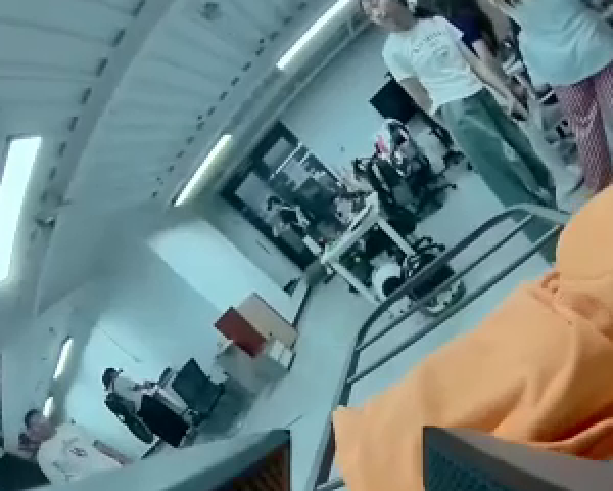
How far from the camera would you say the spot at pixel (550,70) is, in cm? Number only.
111
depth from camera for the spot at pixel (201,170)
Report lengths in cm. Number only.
383
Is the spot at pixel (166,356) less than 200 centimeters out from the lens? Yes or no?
no
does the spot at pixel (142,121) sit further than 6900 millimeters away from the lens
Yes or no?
no
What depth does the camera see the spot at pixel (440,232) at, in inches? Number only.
118
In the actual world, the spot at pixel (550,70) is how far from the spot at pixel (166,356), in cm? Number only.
498
